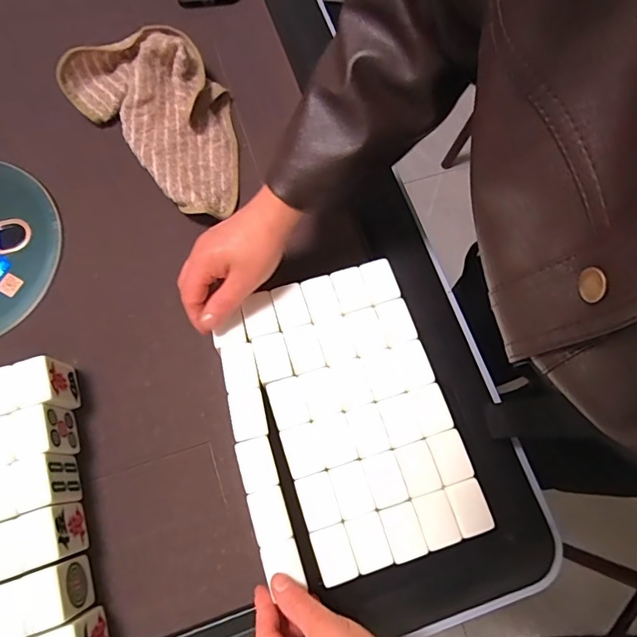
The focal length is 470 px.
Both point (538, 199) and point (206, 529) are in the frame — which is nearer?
point (538, 199)

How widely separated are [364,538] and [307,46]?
2.476 ft

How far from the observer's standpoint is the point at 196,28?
26.25 inches

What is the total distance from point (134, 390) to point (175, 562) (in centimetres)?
16.7

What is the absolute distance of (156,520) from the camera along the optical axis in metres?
0.434

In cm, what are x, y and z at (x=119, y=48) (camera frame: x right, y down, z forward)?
(-23.3, -31.6, 55.1)

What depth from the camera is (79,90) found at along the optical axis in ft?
1.814

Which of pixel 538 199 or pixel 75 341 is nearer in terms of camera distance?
pixel 538 199

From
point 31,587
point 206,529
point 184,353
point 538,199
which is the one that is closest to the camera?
point 538,199

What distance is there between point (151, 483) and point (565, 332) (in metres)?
0.386

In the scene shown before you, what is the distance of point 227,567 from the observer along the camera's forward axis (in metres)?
0.425

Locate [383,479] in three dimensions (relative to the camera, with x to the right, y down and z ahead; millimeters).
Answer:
(55, 137, 399)

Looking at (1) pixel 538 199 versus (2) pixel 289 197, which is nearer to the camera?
(1) pixel 538 199

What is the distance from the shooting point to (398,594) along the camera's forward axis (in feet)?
1.365

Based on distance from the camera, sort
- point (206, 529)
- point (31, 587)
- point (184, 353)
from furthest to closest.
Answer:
point (184, 353) > point (206, 529) > point (31, 587)

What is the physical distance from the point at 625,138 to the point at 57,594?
0.473 meters

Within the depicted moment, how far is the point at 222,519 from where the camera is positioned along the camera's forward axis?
0.439 metres

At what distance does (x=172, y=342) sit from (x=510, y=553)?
37.9 cm

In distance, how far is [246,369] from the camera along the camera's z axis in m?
0.426

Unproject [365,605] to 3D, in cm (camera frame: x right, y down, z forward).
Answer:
(4.1, 25.2, 40.9)

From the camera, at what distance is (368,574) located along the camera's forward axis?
1.227ft

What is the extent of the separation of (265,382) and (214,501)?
0.422ft

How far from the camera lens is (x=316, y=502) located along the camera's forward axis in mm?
391
